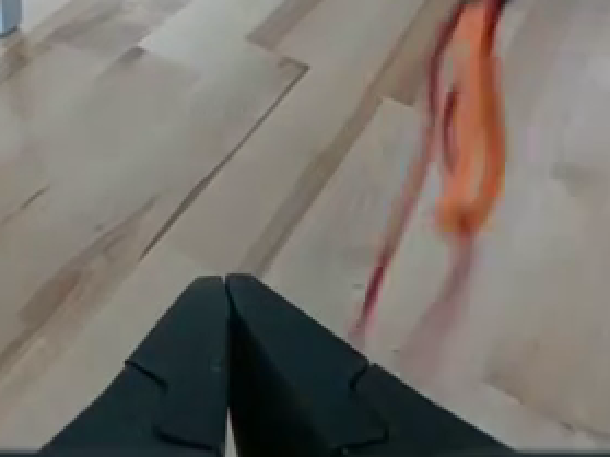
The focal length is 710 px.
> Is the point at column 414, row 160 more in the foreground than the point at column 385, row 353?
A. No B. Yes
A. No
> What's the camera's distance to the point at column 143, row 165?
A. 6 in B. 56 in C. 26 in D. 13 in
D. 13 in
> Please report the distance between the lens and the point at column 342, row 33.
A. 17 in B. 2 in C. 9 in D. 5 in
A. 17 in
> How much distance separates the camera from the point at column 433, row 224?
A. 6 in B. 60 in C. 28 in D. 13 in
D. 13 in
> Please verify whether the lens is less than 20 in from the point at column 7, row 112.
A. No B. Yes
B. Yes
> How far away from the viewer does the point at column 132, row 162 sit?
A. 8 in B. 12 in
B. 12 in
